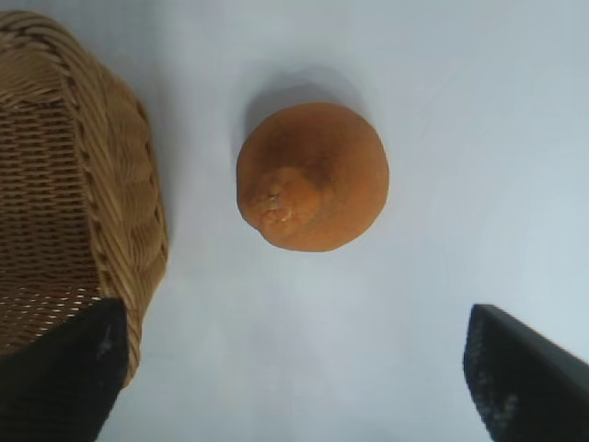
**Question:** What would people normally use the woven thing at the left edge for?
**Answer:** holding or carrying things

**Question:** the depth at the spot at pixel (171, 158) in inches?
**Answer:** 12

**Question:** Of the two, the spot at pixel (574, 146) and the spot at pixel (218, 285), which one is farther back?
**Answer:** spot at pixel (218, 285)

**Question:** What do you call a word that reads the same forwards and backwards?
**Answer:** A word like that is called a palindrome.

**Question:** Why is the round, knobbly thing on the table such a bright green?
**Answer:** It isn't green; it's an orange-brown colour.

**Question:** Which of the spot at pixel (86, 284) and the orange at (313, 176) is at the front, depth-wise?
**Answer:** orange at (313, 176)

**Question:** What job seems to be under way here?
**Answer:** picking up the round object, perhaps to put it in the basket

